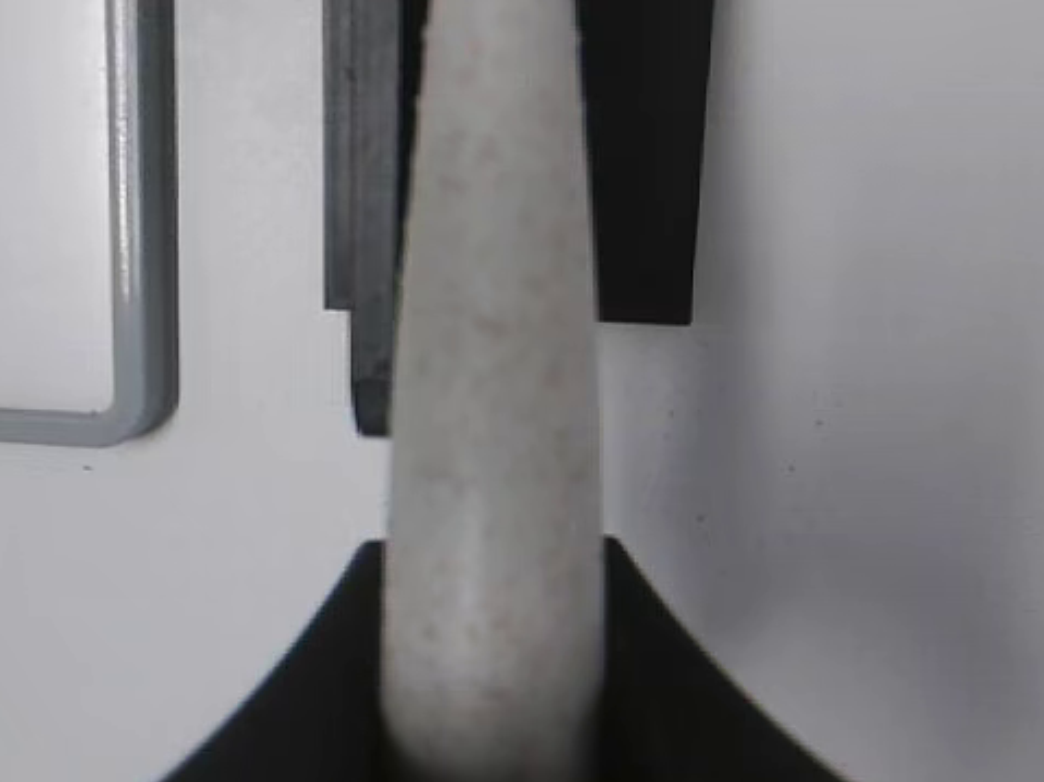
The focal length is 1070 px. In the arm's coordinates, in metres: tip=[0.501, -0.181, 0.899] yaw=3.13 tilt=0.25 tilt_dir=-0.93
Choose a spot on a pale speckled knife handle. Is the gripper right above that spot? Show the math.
Pale speckled knife handle: pixel (495, 356)
Where the gripper would land: (492, 625)
Offset right in the picture ≈ 0.005 m
Offset up in the picture ≈ 0.037 m
Picture right, in the arm's axes = (cos(yaw), sin(yaw)) = (cos(3.13), sin(3.13)) = (-1.000, 0.012)
Picture up, in the arm's axes = (-sin(yaw), cos(yaw)) = (-0.012, -1.000)
Move = offset right · picture right + offset up · picture up = 0.005 · (-1.000, 0.012) + 0.037 · (-0.012, -1.000) = (-0.005, -0.037) m
Goal = tip + move = (0.501, -0.181) + (-0.005, -0.037) = (0.496, -0.218) m
Length of the move = √((-0.005)² + (-0.037)²) = 0.037 m
Lined up (within 0.02 m)? 0.037 ≥ 0.02, so no
